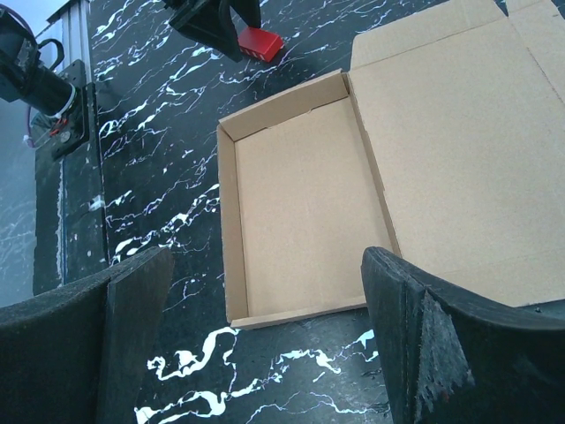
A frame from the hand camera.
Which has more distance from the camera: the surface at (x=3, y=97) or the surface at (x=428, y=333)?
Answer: the surface at (x=3, y=97)
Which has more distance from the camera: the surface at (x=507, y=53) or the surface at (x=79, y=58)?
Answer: the surface at (x=79, y=58)
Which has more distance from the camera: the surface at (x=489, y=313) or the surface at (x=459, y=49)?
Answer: the surface at (x=459, y=49)
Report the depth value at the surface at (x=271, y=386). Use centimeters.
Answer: 26.9 cm
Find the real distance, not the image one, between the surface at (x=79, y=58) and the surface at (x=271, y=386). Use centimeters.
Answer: 63.6 cm
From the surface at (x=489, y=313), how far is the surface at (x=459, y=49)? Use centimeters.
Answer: 28.1 cm
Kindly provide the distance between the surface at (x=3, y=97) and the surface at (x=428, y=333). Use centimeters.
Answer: 61.6 cm
